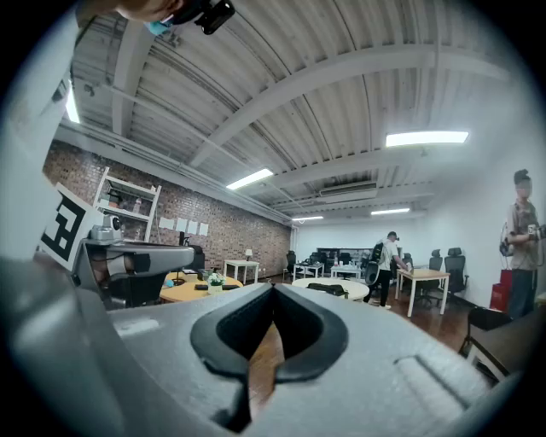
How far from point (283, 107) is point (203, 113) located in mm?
1246

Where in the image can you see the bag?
[328, 290]

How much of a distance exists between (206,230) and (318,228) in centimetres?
465.4

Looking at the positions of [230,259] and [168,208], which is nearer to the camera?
[168,208]

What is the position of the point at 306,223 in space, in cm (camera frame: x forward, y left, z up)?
(598.4, -149.6, -21.0)

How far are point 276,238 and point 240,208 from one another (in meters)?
2.309

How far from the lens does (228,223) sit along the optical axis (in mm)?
3662

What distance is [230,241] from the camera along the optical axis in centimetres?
367.3

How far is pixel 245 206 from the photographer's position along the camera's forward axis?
405.8cm

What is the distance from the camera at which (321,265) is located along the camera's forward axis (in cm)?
419.1

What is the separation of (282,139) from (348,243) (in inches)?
189.74

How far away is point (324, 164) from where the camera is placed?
97.79 inches

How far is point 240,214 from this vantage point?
4.065 metres

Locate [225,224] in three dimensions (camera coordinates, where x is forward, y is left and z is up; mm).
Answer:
(3589, 1449, -178)

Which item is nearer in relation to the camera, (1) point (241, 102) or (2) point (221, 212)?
(1) point (241, 102)

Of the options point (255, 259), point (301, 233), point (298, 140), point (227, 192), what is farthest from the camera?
point (301, 233)

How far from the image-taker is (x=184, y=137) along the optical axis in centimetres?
191.2

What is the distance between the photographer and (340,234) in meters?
5.177
